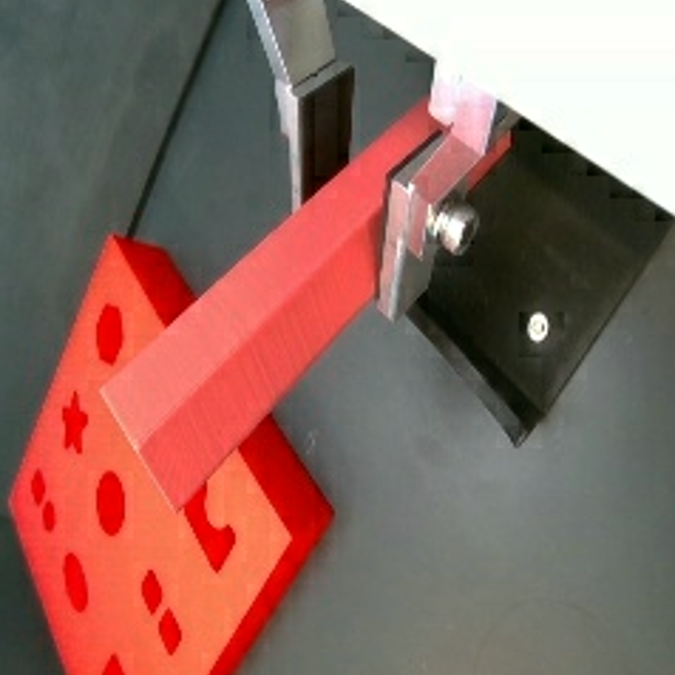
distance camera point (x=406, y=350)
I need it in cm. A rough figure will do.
27 cm.

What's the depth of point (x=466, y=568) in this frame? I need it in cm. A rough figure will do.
25 cm.

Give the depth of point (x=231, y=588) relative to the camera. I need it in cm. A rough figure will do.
27 cm.

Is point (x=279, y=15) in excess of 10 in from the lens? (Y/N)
N.

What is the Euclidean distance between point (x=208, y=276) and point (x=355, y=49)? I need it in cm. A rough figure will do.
17 cm.

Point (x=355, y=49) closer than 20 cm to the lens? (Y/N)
N.

